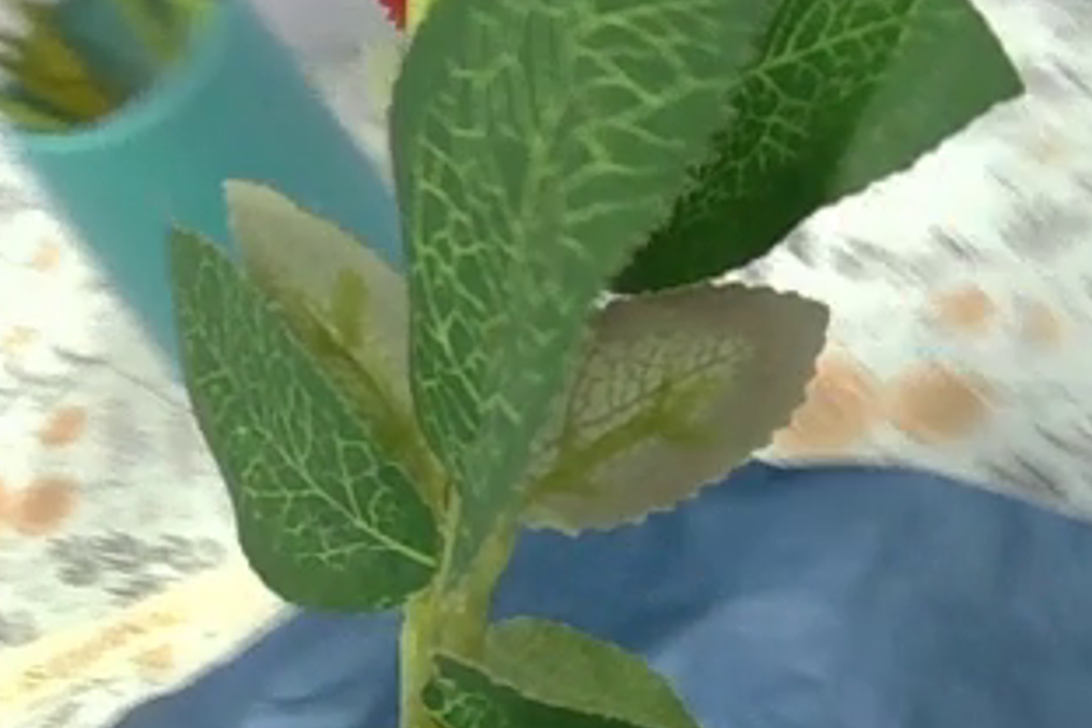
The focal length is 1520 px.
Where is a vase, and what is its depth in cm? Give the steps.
Location: (222, 117)
Endpoints: (78, 238), (303, 71)
Apparent size = sqrt((303 - 78)^2 + (238 - 71)^2) = 280 px
Actual size ≈ 7.5 cm
Depth = focal length * actual size / apparent size = 1520 * 7.5 / 280 = 40.7 cm
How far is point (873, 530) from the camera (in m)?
0.436
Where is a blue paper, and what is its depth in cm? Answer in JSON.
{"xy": [1027, 691], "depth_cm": 42.9}
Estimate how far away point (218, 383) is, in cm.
13.0
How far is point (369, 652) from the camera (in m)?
0.426
